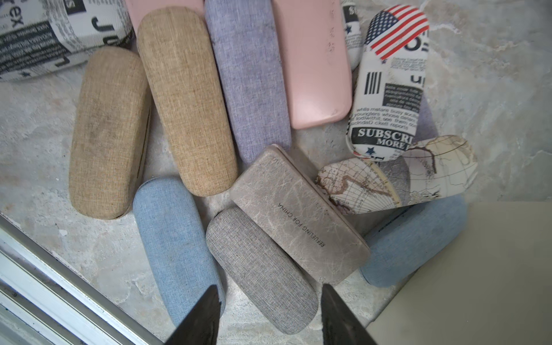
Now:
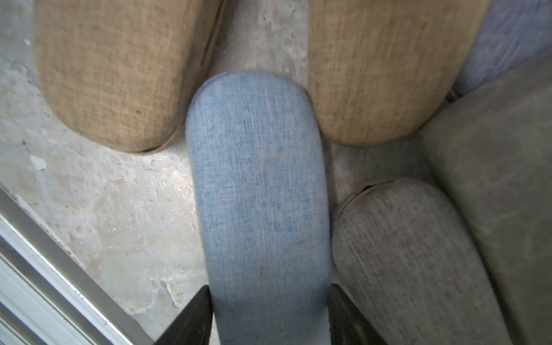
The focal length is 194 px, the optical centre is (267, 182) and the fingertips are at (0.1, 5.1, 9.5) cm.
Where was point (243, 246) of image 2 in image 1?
[161, 249]
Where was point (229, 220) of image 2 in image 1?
[153, 240]
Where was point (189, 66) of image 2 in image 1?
[131, 182]
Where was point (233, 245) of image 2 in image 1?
[156, 250]
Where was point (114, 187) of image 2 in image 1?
[102, 236]
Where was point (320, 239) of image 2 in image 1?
[198, 240]
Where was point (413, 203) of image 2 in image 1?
[229, 216]
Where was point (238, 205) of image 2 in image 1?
[156, 234]
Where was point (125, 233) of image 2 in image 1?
[110, 259]
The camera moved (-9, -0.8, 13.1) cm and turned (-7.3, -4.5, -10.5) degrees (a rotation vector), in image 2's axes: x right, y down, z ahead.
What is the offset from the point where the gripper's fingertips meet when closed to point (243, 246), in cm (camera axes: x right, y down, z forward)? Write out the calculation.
In image 1: (161, 249)
Lens distortion: small
Corrected for the turn = (161, 249) rotated by (7.3, 4.5, 10.5) degrees = (175, 203)
Parallax in x = 175 - 243 = -68 px
Pixels from centre = 175 - 267 = -92 px
Depth = (focal length · move right - pixels from centre · move ahead) / parallax = (194 · (-9) - (-92) · 13.1) / (-68) = (-1746 - (-1205.2)) / (-68) = -540.8 / (-68) = 8.0 cm
Right of the camera ≈ -1.0 cm
Down from the camera ≈ 2.4 cm
From the fingertips = (right, down, depth) - fingertips = (-1.0, 2.4, 8.0) - (0.1, 5.1, 9.5) = (-1.1, -2.7, -1.5) cm
Is that point where the fingertips would close? no
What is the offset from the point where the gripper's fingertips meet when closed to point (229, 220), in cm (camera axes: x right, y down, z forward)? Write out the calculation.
In image 1: (153, 240)
Lens distortion: small
Corrected for the turn = (153, 240) rotated by (7.3, 4.5, 10.5) degrees = (169, 193)
Parallax in x = 169 - 229 = -60 px
Pixels from centre = 169 - 267 = -98 px
Depth = (focal length · move right - pixels from centre · move ahead) / parallax = (194 · (-9) - (-98) · 13.1) / (-60) = (-1746 - (-1283.8)) / (-60) = -462.2 / (-60) = 7.7 cm
Right of the camera = (x - centre x) · depth / focal length = (229 - 267) · 7.7 / 194 = -1.5 cm
Down from the camera = (y - centre y) · depth / focal length = (220 - 182) · 7.7 / 194 = 1.5 cm
From the fingertips = (right, down, depth) - fingertips = (-1.5, 1.5, 7.7) - (0.1, 5.1, 9.5) = (-1.6, -3.6, -1.8) cm
Is that point where the fingertips would close? no
